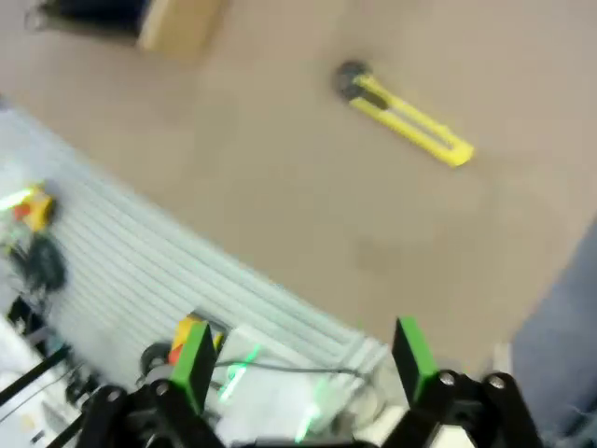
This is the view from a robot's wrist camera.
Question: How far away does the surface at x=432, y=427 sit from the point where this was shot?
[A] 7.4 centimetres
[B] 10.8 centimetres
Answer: A

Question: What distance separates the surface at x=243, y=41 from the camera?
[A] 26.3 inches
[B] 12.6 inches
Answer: B

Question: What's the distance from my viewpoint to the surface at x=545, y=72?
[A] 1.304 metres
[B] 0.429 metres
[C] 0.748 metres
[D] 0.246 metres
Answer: D

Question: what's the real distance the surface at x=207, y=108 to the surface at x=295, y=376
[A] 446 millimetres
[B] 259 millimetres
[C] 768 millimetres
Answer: A

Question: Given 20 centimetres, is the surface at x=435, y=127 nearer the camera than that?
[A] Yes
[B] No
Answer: B

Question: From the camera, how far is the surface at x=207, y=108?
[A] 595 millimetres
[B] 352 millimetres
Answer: B

